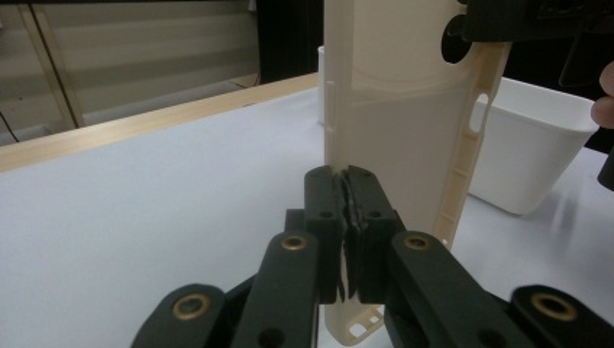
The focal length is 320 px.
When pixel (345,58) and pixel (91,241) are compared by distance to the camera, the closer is pixel (345,58).
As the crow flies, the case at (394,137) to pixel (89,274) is 21.6 cm.
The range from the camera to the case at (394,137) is 14.7 cm.
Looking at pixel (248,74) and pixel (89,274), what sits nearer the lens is pixel (89,274).
